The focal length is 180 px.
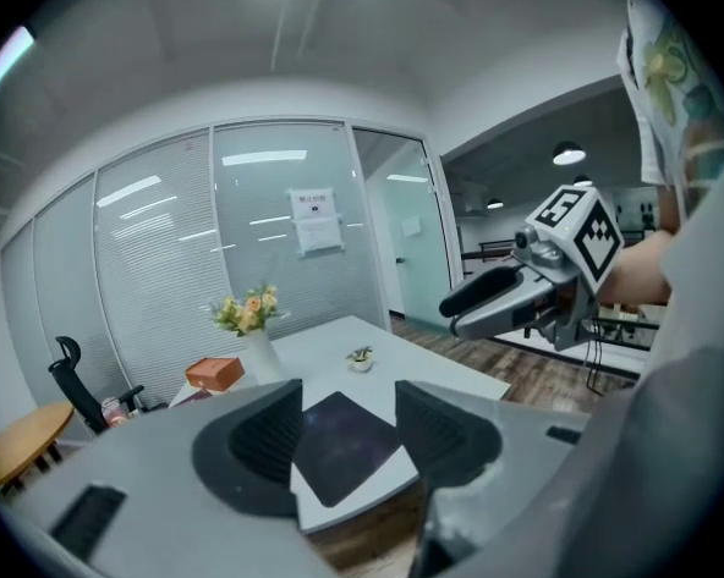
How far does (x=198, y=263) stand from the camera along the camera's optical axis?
94.9 centimetres

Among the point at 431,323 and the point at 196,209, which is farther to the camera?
the point at 431,323

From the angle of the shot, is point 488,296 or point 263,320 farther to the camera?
point 263,320

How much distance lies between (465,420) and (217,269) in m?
1.378

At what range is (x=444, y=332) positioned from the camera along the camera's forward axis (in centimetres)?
220.6

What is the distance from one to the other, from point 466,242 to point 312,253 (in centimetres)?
294.1

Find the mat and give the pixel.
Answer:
[344,449]

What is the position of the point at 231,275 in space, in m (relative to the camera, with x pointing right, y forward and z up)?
(-0.856, 1.058, 0.091)

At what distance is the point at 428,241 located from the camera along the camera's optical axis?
2111mm

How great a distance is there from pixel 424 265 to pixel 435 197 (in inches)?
32.60

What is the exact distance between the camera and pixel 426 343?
2.148m

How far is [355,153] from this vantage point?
4.527ft

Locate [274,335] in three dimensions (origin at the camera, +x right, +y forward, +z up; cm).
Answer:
(-61.4, 120.0, -32.8)

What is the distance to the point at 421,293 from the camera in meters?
2.420

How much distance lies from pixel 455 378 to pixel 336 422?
12.97 inches

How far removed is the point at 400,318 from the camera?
312.3 cm

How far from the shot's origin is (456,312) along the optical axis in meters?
0.207

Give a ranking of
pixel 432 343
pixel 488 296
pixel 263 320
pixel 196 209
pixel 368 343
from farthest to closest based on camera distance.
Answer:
pixel 432 343 > pixel 196 209 > pixel 368 343 > pixel 263 320 > pixel 488 296
